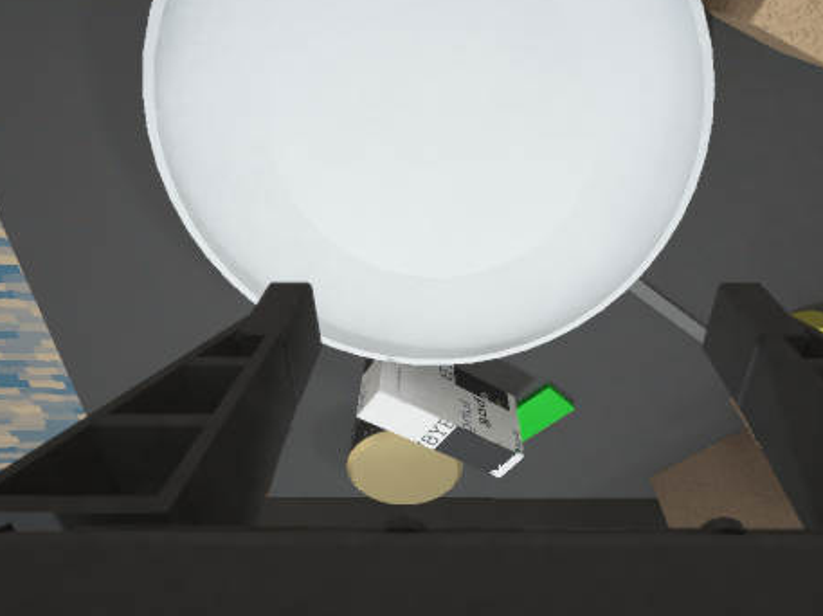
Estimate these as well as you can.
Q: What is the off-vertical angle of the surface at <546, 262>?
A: 66°.
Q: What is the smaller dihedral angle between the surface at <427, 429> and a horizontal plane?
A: 0°.
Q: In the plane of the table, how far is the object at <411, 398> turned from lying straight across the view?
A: 33°.
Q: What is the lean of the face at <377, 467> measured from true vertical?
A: 90°.
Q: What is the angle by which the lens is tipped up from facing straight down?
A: 37°.
